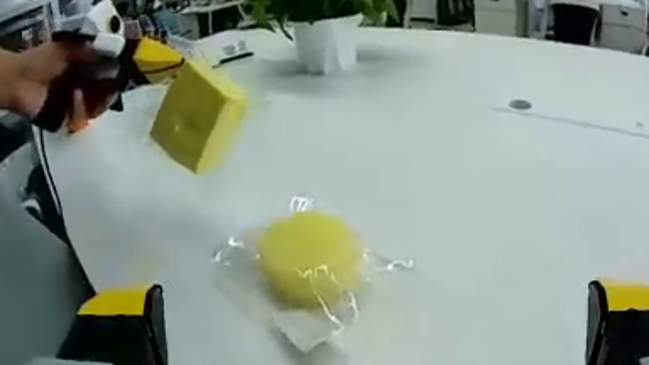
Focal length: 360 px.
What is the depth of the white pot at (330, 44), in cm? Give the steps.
Physical span ≈ 13.7 cm
Edge pixels: (296, 50), (355, 43)
Apparent span = sqrt((355 - 296)^2 + (50 - 43)^2) = 59 px
Distance from the camera = focal length * physical span / apparent span = 360 * 13.7 / 59 = 83.6 cm
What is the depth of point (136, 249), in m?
0.310
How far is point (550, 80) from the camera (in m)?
0.669
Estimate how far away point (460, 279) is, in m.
0.267
